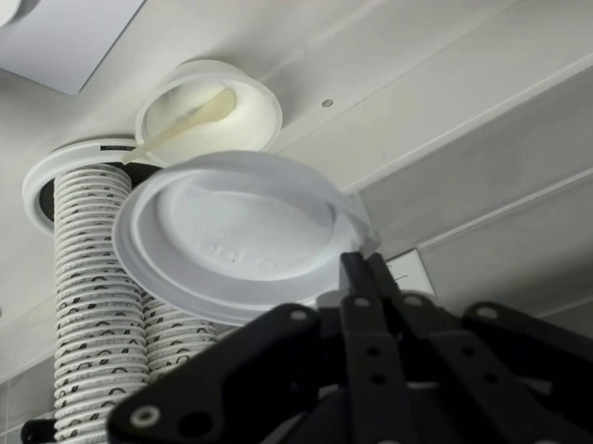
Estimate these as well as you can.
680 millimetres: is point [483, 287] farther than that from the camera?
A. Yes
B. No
B
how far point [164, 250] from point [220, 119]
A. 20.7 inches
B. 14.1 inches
B
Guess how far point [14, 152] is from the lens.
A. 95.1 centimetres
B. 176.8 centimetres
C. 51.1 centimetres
C
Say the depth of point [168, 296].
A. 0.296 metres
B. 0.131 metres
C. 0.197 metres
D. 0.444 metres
C
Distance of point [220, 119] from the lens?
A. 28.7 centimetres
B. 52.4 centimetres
B
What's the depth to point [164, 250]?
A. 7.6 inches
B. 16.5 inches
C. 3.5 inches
A
